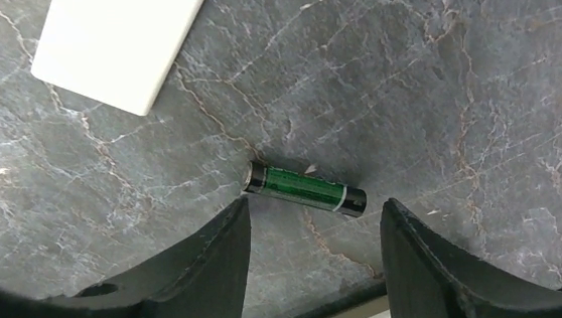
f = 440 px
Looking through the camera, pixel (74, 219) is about fifteen centimetres away.
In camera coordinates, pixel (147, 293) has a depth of seven centimetres.
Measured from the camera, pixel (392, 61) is twelve centimetres away.
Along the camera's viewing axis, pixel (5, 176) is thirteen centimetres out.
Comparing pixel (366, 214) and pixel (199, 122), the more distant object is pixel (366, 214).
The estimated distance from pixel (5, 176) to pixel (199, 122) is six centimetres.
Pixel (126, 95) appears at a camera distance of twelve centimetres.
